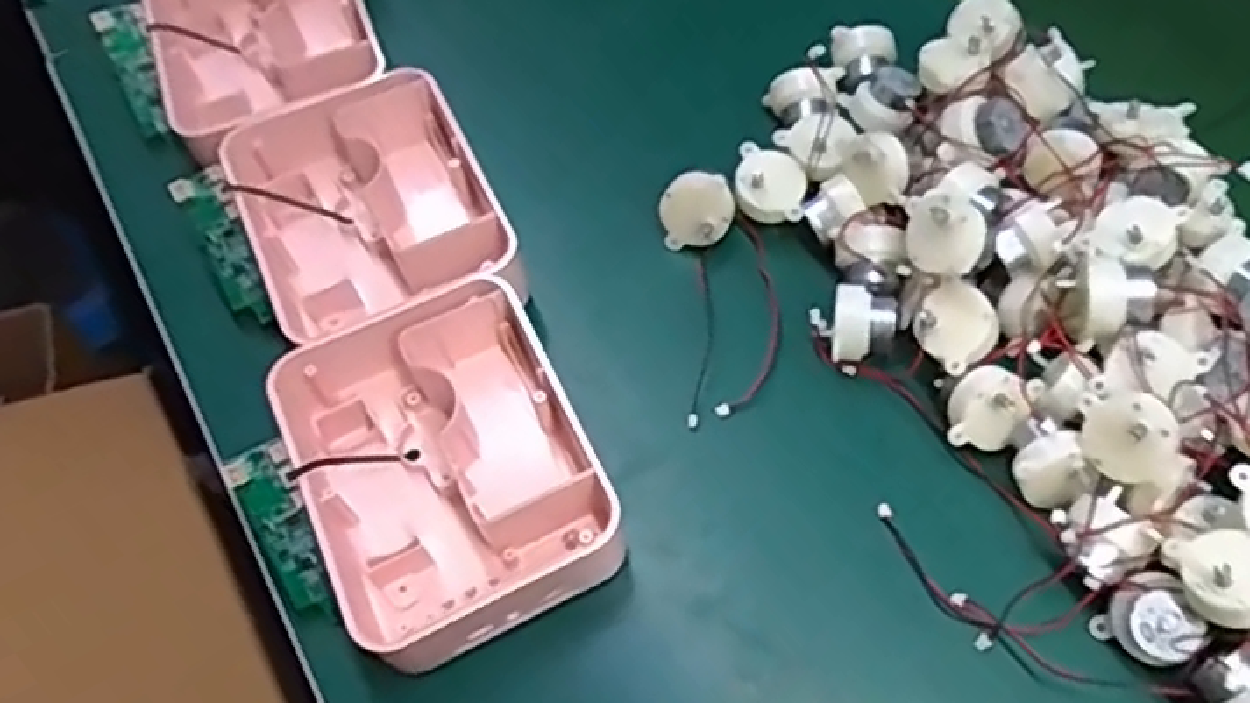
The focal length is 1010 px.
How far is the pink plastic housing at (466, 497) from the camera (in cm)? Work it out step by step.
Edges: (368, 323), (515, 627)
Physical size ≈ 13.1 cm
Size in pixels = √((515 - 368)² + (627 - 323)²) = 338 px
Distance = focal length × physical size / size in pixels = 1010 × 13.1 / 338 = 39.1 cm
